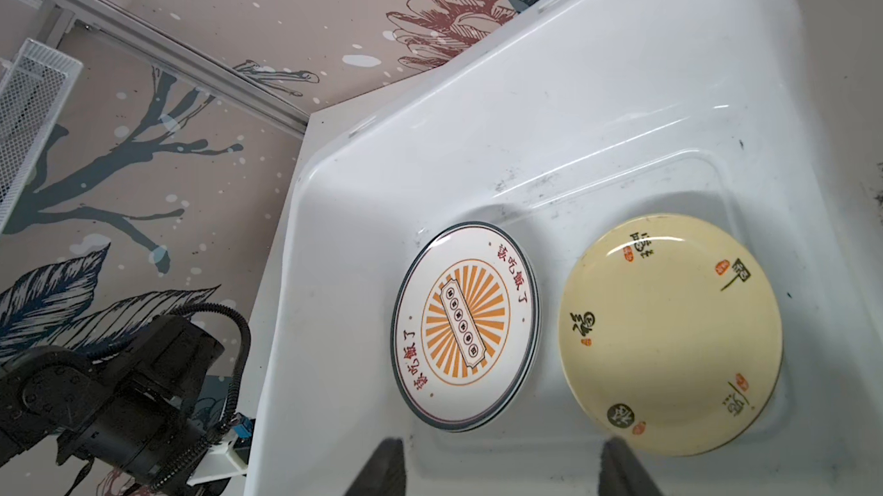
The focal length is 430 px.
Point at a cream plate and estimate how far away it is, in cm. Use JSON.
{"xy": [670, 333], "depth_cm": 30.6}
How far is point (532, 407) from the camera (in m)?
0.36
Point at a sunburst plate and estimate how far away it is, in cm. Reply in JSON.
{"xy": [463, 326], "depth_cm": 41.6}
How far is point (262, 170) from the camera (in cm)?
82.3
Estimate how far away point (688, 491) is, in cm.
28.0
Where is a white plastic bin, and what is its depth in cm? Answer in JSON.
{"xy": [553, 100], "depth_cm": 34.8}
